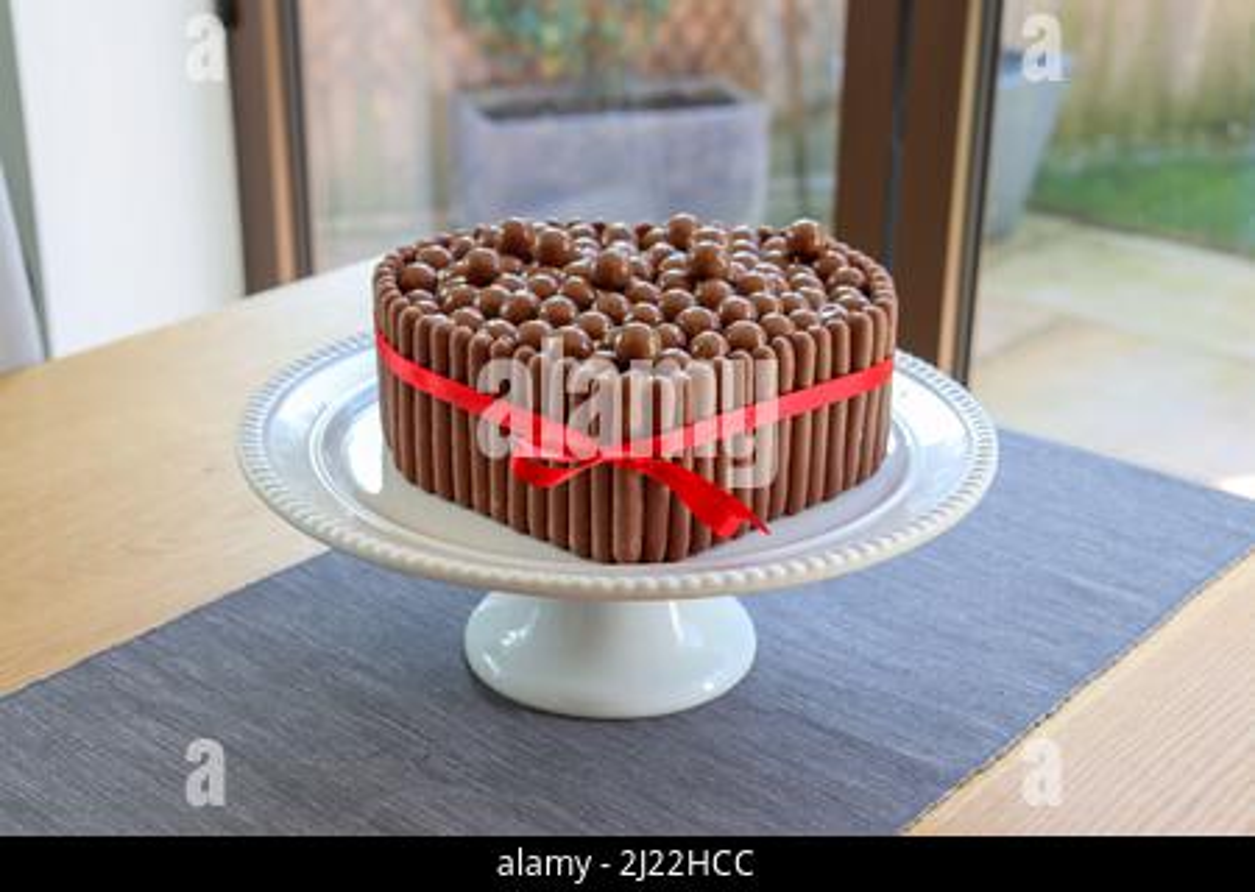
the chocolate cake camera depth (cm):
108.2
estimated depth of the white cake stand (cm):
106.8
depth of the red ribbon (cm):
108.0
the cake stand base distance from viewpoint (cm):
116.1
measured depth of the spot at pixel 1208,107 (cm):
172.6
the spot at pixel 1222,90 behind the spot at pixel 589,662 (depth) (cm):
55.3
